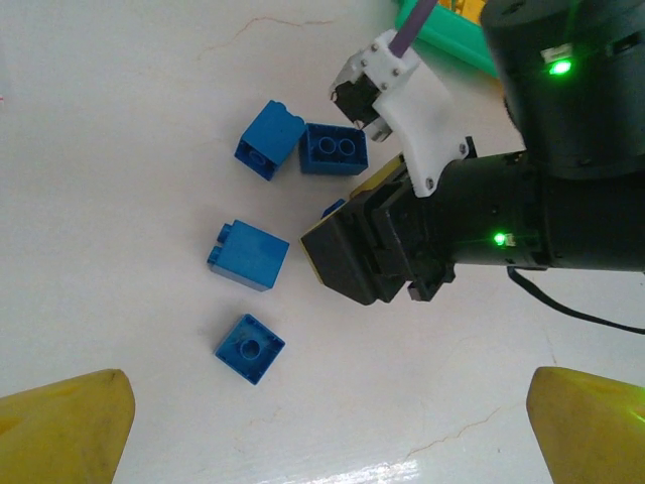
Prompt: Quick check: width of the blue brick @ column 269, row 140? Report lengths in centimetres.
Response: ~3.1 cm

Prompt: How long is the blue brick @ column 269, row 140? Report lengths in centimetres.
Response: ~4.8 cm

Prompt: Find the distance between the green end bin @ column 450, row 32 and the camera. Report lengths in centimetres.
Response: ~34.1 cm

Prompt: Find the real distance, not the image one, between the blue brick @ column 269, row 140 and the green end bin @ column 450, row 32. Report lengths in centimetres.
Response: ~20.0 cm

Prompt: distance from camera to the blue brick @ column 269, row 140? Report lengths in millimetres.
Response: ~266 mm

